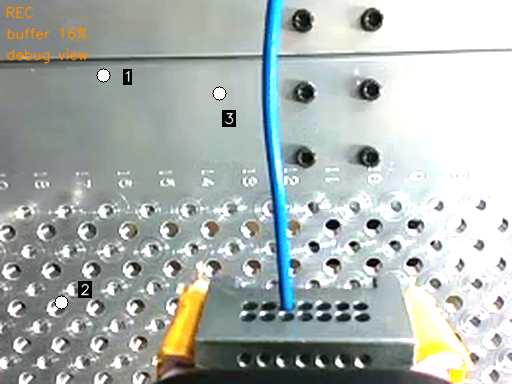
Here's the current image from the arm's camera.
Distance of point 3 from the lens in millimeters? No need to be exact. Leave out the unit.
277

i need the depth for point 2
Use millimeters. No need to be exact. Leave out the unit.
305

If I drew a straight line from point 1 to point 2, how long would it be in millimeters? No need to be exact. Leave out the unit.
116

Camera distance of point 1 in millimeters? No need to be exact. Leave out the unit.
280

